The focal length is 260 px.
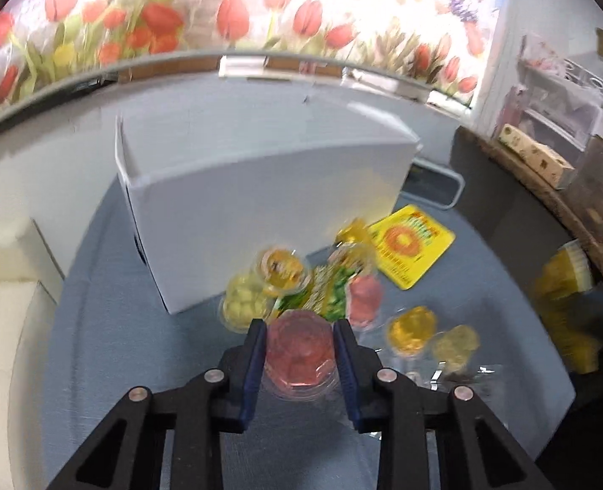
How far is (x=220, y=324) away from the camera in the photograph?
0.192 meters

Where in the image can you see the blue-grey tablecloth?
(107, 347)

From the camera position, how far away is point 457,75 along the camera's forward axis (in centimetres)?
54.7

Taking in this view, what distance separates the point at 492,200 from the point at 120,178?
124.9cm

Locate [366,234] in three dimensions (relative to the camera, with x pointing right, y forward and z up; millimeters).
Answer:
(65, 254, 11)

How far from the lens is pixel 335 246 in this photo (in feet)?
0.922

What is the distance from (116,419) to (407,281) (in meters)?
0.260

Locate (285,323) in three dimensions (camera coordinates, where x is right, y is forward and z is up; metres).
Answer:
(-0.008, 0.116, -0.036)

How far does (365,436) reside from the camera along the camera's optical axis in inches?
5.52

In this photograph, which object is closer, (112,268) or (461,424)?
(461,424)

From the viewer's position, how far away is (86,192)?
45.1cm

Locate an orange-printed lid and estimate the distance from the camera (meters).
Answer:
[282,268], 0.205 meters

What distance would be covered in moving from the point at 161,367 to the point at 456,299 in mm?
293

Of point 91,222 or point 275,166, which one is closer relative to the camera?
point 275,166

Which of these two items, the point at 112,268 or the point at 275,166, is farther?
the point at 112,268

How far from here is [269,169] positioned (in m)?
0.165

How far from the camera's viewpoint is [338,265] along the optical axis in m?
0.220

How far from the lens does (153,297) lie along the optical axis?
19.7cm

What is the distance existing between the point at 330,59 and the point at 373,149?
1.240ft
